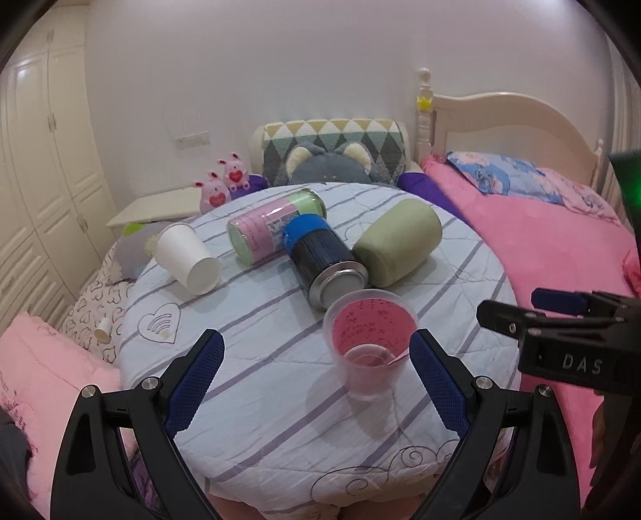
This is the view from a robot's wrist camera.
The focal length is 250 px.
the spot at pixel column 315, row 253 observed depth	0.244 metres
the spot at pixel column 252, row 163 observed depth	1.106 metres
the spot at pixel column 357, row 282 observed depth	0.239 metres
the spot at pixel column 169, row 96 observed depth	1.017 metres
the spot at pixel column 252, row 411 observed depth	0.170 metres
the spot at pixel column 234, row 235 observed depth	0.312 metres
